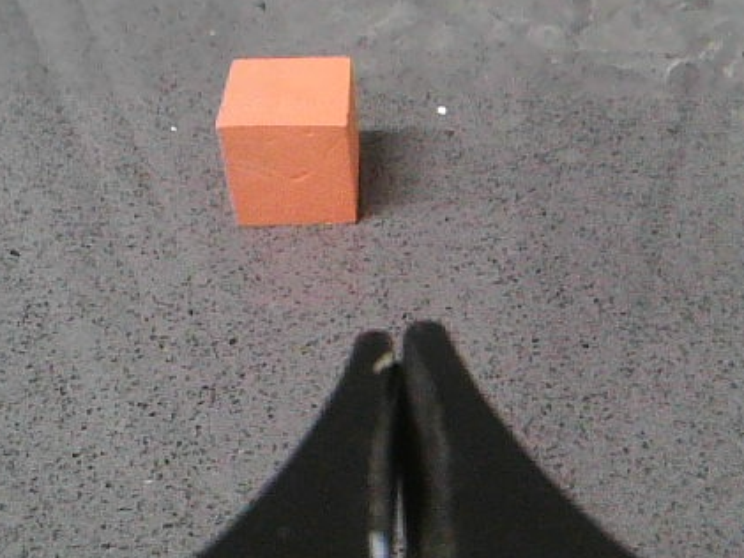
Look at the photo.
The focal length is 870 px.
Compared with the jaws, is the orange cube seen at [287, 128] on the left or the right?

Left

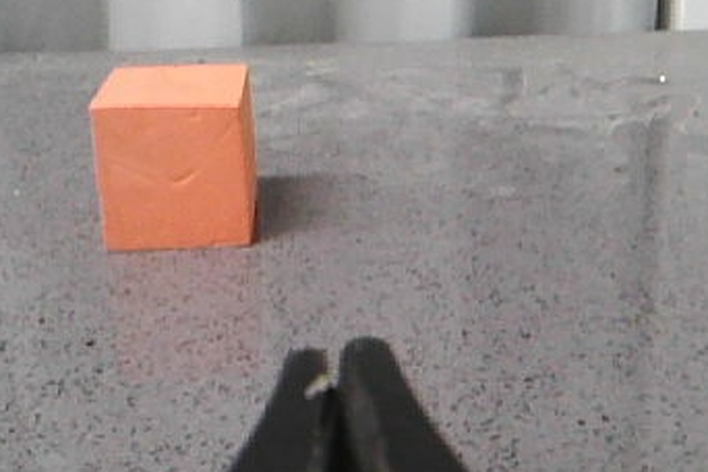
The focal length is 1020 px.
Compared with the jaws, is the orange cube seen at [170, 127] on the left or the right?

Left

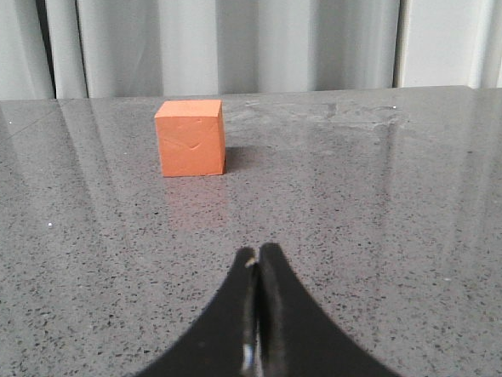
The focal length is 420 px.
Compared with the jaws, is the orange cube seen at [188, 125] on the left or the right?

Left

